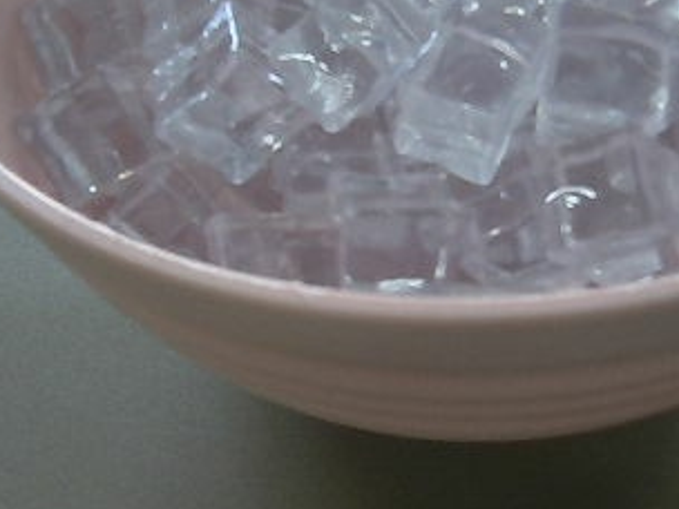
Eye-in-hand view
(1) Please tell me the depth of the point at (287,376) as seen from the camera. In cm, please. Use a full sentence.
Solution: Relative to the camera, the point at (287,376) sits at a depth of 14 centimetres.
(2) Looking at this photo, is the point at (385,298) or the point at (291,83) farther from where the picture was taken? Use a full sentence.
Solution: Between the point at (385,298) and the point at (291,83), the greater distance from the camera belongs to the point at (291,83).
(3) What's the as-the-crow-flies distance from the point at (287,376) to the point at (385,298) (cm)? Use a full sentence.
Solution: A straight line from the point at (287,376) to the point at (385,298) would be 3 centimetres long.
(4) Where along the depth axis is the point at (130,467), counting from the camera (cm)? Tell me briefly.
Solution: The point at (130,467) sits 22 centimetres from the camera.
(5) From this vantage point, how far off is the point at (112,487) (cm)? Use a full sentence.
Solution: From the lens, the point at (112,487) is about 22 centimetres away.
